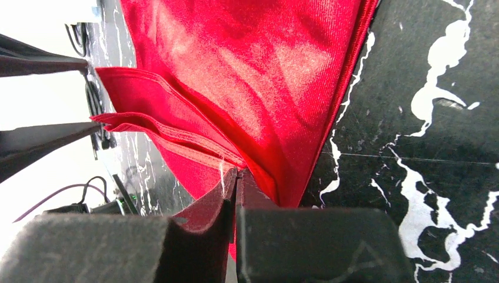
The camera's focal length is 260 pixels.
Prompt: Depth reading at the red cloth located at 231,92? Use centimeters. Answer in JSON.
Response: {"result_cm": 15.1}

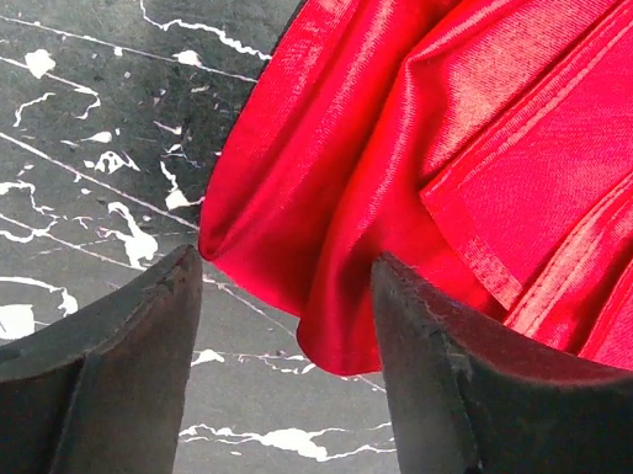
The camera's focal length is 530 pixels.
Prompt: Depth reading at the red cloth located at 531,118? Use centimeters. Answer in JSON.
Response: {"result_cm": 14.5}

